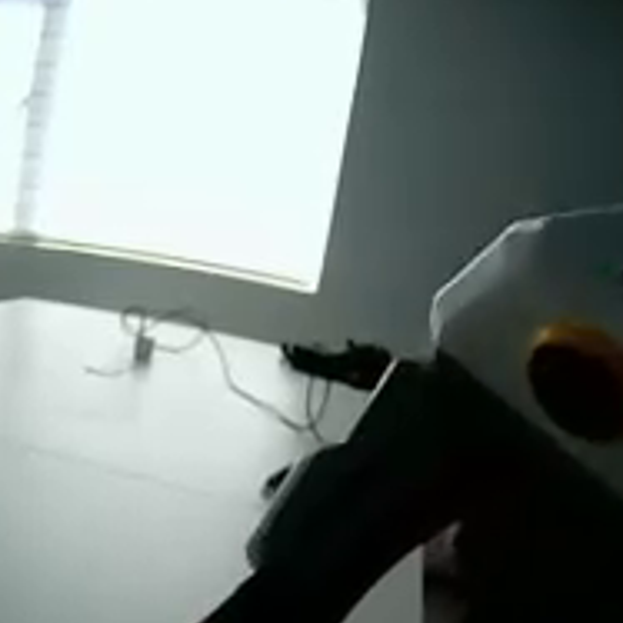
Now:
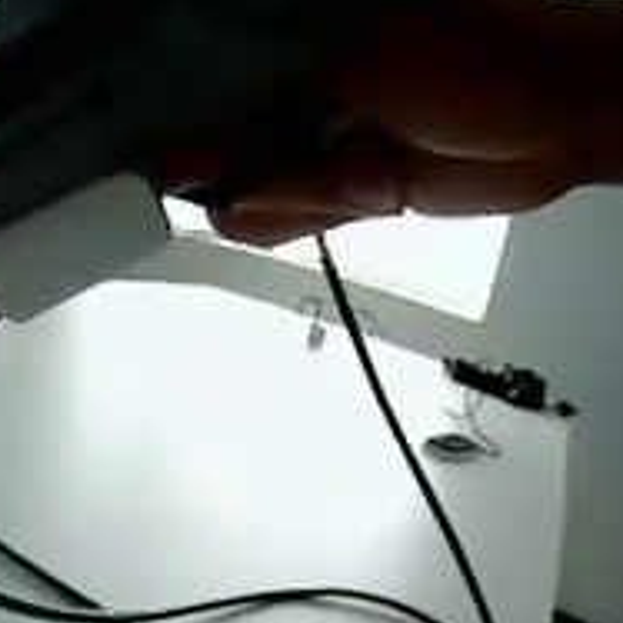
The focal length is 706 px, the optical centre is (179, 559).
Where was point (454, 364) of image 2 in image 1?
[293, 350]
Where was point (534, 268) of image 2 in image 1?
[368, 226]
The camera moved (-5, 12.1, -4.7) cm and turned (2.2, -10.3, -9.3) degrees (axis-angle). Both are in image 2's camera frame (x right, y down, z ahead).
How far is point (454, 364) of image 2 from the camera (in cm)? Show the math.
Same point in image 1: (293, 350)
Lens distortion: too large to triangulate
Depth by eye ≈ 166.0 cm
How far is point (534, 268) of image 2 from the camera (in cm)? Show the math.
Same point in image 1: (368, 226)
Lens distortion: too large to triangulate
Depth by eye ≈ 196.1 cm
